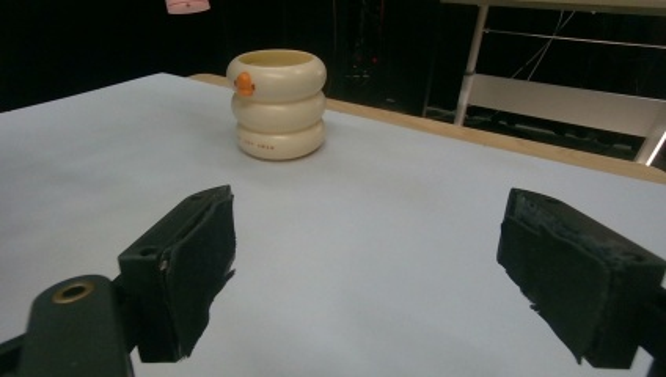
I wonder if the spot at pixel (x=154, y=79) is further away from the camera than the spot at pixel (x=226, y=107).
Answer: yes
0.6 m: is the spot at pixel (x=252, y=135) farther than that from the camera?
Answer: no
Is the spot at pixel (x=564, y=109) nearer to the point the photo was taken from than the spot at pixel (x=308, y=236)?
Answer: no
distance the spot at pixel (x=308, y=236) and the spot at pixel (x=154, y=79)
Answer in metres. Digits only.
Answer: 0.531
